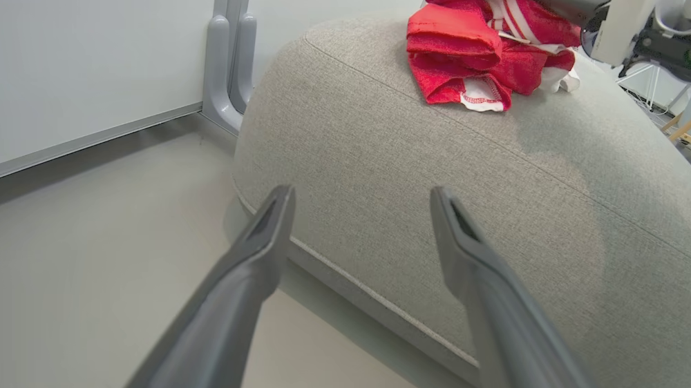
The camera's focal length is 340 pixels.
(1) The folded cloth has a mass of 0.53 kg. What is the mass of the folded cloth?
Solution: The folded cloth has a mass of 0.53 kg.
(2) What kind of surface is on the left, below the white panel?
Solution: A smooth, pale grey floor.
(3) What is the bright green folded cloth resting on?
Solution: The cloth is red, not green; it's on a grey upholstered surface.
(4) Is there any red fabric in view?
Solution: Yes, there is some red fabric near the top.
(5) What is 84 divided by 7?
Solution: It's 12.
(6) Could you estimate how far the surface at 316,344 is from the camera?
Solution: 44.1 centimeters
